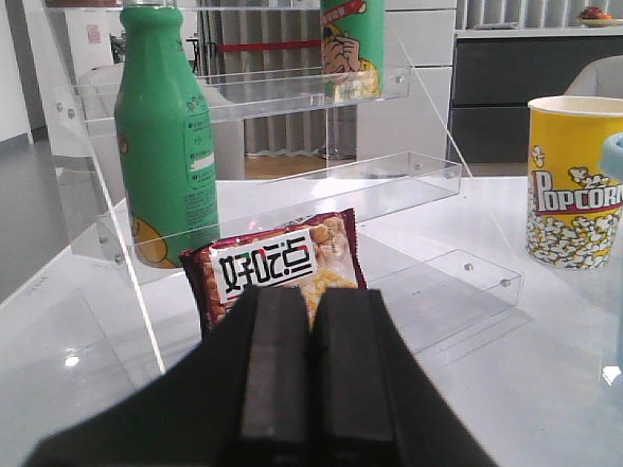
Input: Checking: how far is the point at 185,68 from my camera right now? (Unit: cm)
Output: 35.8
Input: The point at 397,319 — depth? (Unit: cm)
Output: 50.4
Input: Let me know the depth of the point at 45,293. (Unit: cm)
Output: 57.3
